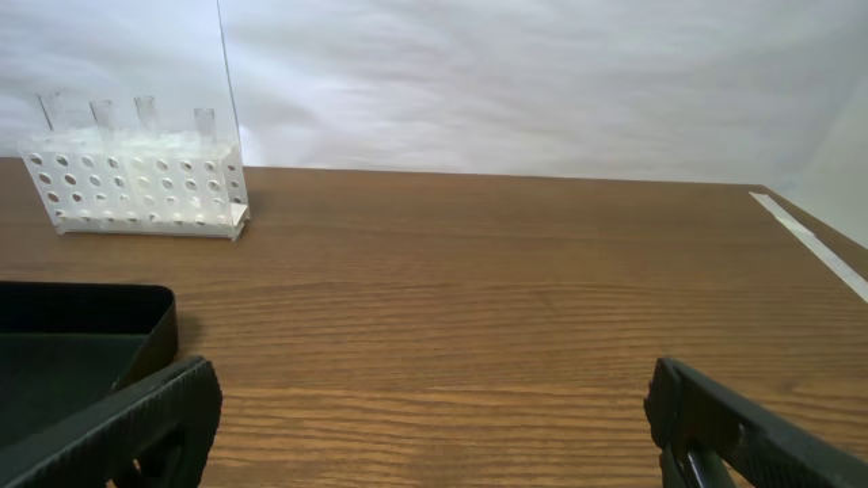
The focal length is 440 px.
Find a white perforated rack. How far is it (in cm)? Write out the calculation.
Location: (133, 182)
Edges: (132, 232), (136, 132)
Span in the image = √((136 - 132)² + (232 - 132)²) = 100 px
True span ≈ 10.0 cm
Depth = focal length × true span / span in the image = 440 × 10.0 / 100 = 44.0 cm
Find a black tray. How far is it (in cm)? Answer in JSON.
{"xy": [88, 334], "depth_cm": 32.6}
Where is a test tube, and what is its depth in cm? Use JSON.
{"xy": [145, 103], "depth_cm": 45.4}
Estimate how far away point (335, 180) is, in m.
0.592
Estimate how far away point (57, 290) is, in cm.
30.9
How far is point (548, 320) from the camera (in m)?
0.383
